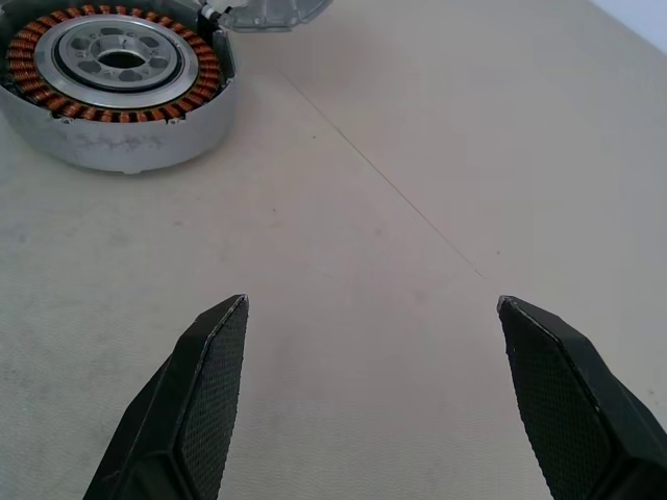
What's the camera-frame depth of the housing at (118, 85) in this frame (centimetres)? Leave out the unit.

17.7

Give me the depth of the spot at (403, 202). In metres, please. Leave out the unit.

0.219

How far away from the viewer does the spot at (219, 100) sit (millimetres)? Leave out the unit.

187

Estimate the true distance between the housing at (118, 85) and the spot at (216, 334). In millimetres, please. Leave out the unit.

148

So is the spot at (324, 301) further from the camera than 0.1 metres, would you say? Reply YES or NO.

YES

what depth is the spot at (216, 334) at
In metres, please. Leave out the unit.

0.081

